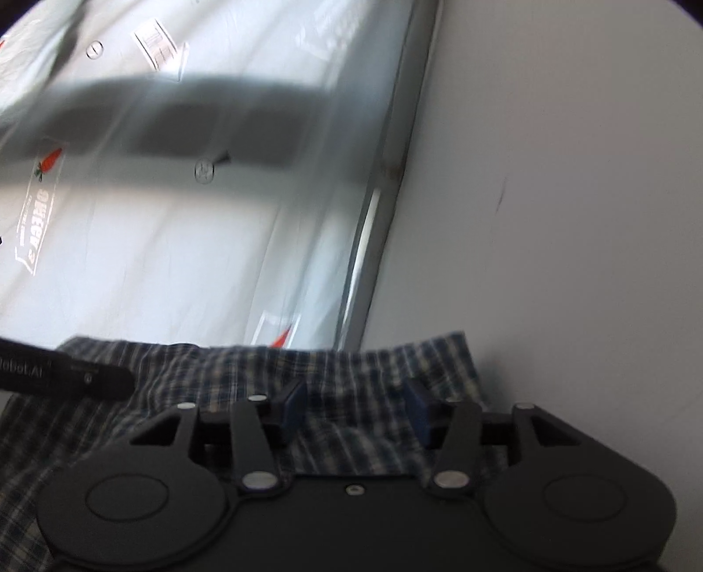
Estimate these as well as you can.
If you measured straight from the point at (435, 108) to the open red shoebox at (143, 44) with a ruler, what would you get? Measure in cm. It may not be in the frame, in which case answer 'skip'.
skip
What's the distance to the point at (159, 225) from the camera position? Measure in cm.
35.6 centimetres
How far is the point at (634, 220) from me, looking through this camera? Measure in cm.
9.0 centimetres
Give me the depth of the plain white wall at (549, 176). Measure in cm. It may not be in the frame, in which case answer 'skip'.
14.0 centimetres
